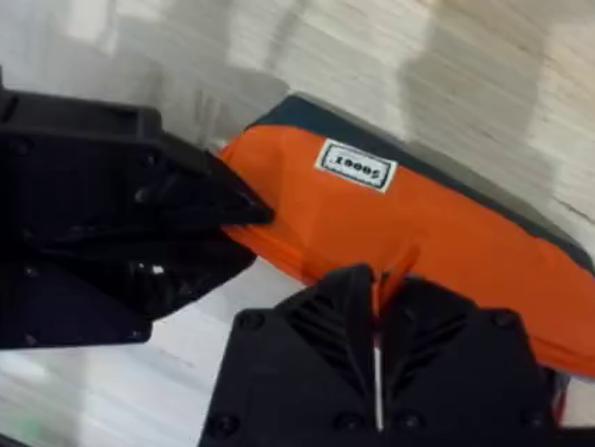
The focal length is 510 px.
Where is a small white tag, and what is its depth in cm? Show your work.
Pixel: (347, 161)
Edges: (320, 152), (393, 178)
Apparent span = √((393 − 320)² + (178 − 152)²) = 77 px
True span ≈ 3.7 cm
Depth = focal length × true span / apparent span = 510 × 3.7 / 77 = 24.5 cm
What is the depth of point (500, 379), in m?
0.137
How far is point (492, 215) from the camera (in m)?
0.239
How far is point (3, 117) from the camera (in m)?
0.154
